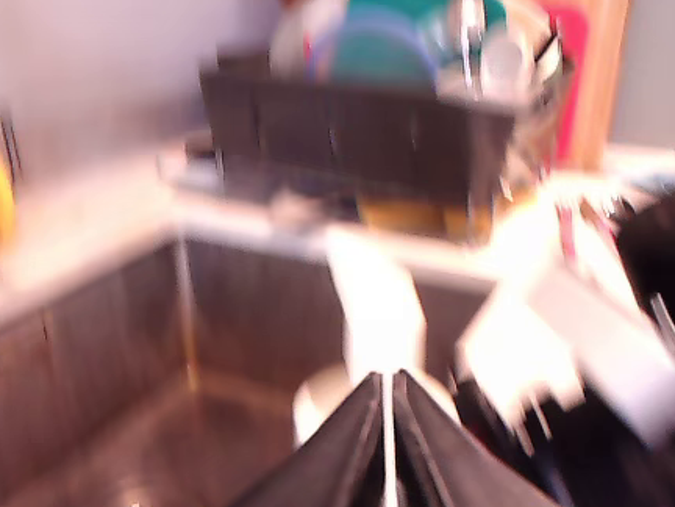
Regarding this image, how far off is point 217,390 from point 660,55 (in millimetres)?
864

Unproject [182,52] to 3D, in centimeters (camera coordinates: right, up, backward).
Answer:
(-19.5, 25.3, -89.8)

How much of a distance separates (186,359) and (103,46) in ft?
1.17

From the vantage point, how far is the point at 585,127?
108.0 centimetres

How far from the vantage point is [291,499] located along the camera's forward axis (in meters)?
0.09

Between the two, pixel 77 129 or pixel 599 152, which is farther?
pixel 599 152

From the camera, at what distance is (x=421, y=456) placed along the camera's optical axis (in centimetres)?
9.7

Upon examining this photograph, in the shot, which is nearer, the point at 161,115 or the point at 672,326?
the point at 672,326

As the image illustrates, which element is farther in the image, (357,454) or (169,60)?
(169,60)

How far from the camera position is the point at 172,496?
727 millimetres

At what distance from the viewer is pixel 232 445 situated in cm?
77.2

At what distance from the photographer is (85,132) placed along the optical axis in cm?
78.4

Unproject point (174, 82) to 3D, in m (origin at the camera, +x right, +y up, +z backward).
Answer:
(-0.203, 0.214, -0.892)

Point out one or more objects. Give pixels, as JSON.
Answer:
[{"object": "loaded dish rack", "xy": [369, 136]}]

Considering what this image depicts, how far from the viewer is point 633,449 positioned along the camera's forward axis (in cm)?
21.8

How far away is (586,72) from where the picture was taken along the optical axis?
3.520 feet

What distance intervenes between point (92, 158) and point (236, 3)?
33.2 centimetres

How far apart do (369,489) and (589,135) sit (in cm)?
105.4
